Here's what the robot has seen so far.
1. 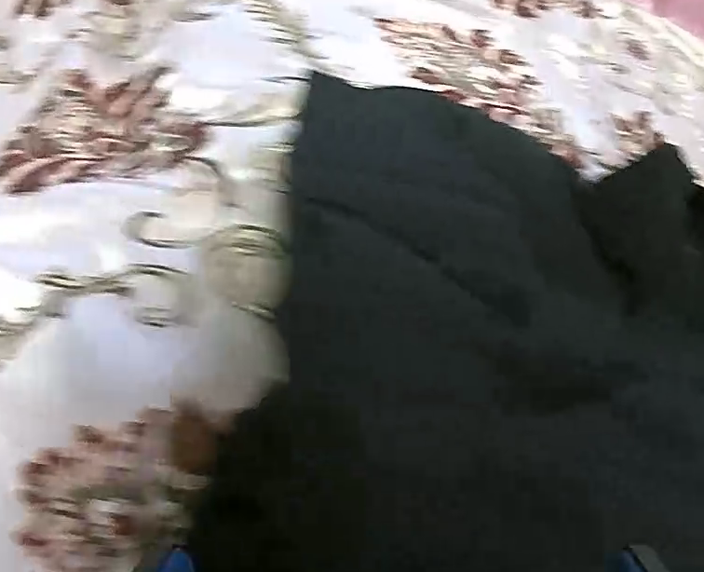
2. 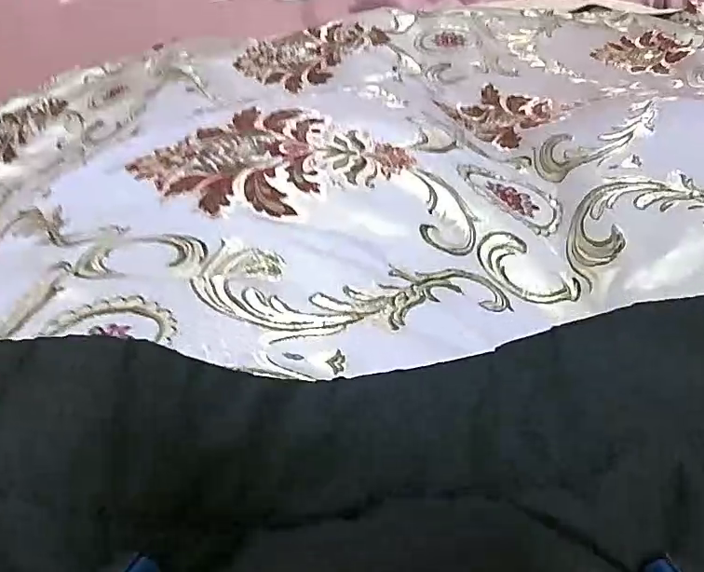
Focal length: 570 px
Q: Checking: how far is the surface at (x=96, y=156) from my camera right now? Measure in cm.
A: 42.9 centimeters
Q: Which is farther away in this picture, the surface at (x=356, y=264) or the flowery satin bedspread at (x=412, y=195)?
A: the flowery satin bedspread at (x=412, y=195)
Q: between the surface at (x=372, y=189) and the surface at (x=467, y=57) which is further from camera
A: the surface at (x=467, y=57)
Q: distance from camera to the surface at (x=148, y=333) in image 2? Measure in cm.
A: 24.3 centimeters
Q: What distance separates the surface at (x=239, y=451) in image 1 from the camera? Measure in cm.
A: 20.0 centimeters
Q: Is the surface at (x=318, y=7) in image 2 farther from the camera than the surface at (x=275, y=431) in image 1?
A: yes
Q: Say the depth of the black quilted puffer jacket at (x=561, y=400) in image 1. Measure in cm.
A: 25.8 centimeters
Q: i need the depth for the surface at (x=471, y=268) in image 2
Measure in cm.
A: 32.9 centimeters
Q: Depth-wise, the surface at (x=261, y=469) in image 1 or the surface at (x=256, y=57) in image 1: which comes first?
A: the surface at (x=261, y=469) in image 1
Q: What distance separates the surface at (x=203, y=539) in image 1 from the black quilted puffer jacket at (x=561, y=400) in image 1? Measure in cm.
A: 17.5 centimeters
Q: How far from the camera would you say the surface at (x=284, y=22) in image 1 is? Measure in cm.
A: 38.4 centimeters
